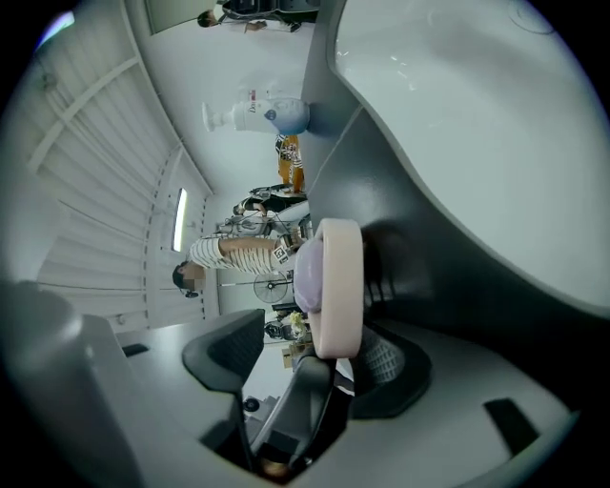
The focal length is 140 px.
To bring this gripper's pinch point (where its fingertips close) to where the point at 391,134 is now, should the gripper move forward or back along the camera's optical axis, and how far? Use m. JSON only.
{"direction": "back", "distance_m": 0.038}

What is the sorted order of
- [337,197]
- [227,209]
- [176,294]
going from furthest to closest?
[227,209]
[176,294]
[337,197]

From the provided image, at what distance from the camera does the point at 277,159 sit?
3305 millimetres

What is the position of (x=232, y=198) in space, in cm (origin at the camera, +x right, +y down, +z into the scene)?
(-225.4, -132.1, 407.2)

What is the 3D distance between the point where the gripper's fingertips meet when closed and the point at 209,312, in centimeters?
444.1

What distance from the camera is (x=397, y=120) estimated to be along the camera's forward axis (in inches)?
2.69

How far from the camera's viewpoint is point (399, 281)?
0.075 meters

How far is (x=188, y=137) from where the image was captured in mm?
2074

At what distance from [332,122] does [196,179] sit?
452.6 cm

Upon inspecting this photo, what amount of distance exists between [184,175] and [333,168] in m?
4.143

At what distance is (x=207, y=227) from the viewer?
3.756 meters

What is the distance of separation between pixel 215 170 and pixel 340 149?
4.255 m

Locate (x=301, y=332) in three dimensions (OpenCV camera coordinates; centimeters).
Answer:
(-3.6, 103.1, 146.4)

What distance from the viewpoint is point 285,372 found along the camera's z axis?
320.1cm

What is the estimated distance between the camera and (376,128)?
7.5 centimetres

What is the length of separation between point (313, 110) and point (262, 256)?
77.3 centimetres

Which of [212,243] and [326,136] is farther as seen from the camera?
[212,243]

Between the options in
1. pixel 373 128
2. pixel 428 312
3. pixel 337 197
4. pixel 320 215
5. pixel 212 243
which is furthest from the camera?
pixel 212 243

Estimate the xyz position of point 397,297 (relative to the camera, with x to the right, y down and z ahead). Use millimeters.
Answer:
(58, 35, 77)

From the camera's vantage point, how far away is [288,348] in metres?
3.391

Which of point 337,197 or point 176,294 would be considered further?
point 176,294

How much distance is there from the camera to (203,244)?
2.747 feet

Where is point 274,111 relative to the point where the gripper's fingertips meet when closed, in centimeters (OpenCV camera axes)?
(-4.1, -26.0, 7.5)

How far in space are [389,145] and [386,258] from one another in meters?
0.072

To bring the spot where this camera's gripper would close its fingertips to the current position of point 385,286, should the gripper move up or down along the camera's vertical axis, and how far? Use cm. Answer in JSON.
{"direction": "up", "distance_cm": 2.2}

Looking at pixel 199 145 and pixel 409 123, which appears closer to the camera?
pixel 409 123

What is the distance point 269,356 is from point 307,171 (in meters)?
4.588
